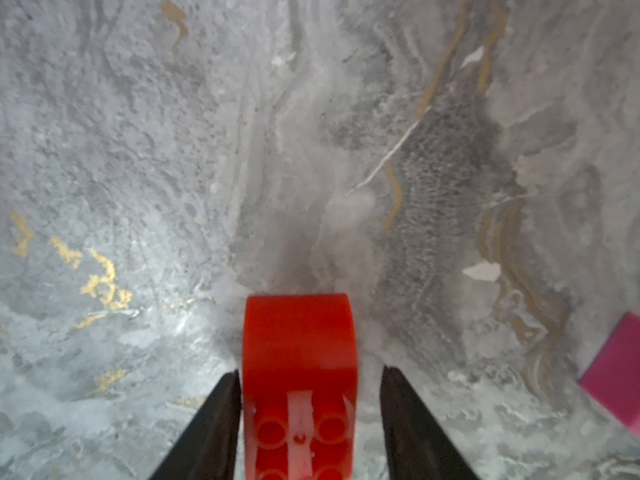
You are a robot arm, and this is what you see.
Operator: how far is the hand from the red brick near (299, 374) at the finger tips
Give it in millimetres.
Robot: approximately 19 mm
